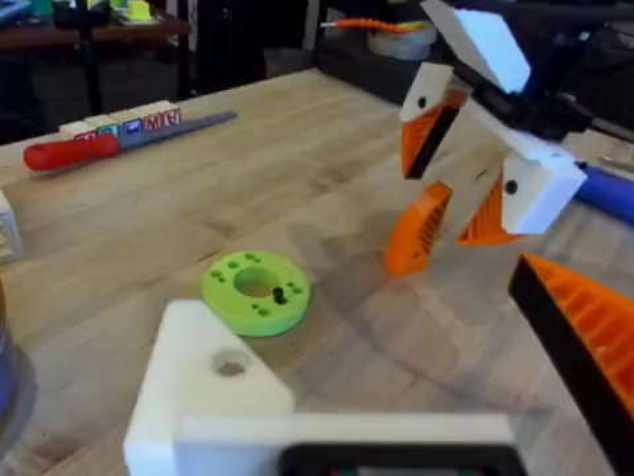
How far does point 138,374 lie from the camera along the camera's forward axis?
32.7 centimetres

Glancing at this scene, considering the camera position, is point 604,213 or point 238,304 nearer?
point 238,304

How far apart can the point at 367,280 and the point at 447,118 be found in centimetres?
15.8

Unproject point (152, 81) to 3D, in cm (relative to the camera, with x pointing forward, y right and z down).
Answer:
(317.0, -109.9, -104.5)

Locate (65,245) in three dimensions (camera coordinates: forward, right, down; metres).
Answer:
(0.425, -0.228, 0.007)

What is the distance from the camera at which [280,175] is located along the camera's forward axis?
0.586 meters

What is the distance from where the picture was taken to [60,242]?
16.84 inches

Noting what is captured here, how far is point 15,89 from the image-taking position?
1314mm

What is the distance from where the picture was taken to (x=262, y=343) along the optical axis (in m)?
0.367

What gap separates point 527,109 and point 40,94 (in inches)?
122.34

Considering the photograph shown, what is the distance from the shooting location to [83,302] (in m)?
0.374

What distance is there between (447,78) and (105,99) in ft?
9.373

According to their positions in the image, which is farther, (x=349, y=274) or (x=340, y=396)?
(x=349, y=274)

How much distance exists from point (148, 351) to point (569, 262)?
16.94 inches

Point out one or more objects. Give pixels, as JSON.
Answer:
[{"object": "holder", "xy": [209, 389]}]

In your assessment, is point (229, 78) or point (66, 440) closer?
point (66, 440)

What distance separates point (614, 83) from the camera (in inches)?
58.03

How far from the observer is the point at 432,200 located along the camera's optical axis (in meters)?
0.424
